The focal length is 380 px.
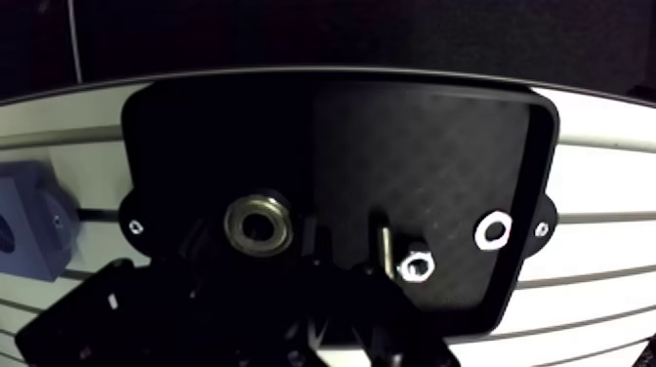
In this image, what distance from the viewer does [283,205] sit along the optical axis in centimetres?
17.4

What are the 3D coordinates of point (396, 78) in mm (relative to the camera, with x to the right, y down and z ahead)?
(30, -48, 149)

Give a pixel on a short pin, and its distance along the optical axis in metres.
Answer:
(384, 243), 0.180 metres

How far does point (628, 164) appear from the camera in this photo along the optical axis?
0.17 meters

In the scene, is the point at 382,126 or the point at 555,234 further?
the point at 555,234

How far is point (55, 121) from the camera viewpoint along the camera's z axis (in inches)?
6.56

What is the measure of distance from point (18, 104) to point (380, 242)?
0.727ft

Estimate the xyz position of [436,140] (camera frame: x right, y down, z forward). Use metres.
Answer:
(0.052, -0.025, 0.167)

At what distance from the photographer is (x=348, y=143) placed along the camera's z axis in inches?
6.64

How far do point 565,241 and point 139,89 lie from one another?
256 millimetres

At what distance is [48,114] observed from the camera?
0.16 m

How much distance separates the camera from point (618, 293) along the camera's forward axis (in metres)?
0.22

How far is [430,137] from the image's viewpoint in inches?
6.53

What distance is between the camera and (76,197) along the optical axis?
189 millimetres

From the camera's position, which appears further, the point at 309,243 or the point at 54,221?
the point at 54,221

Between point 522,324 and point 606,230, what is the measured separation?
3.53 inches

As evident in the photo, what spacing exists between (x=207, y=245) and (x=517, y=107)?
0.509 ft
